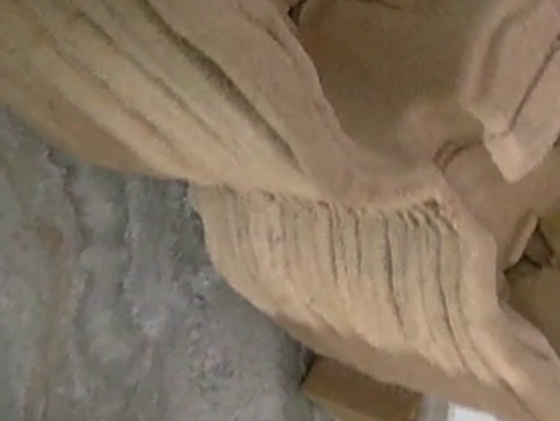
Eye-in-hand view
camera to the spot at column 67, row 377 distance pls
Use mm. Format: JSON -> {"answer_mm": 256}
camera to the spot at column 105, row 37 distance pls
Use mm. Format: JSON -> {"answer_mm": 125}
camera to the spot at column 392, row 37 distance pls
Use mm. Format: JSON -> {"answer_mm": 168}
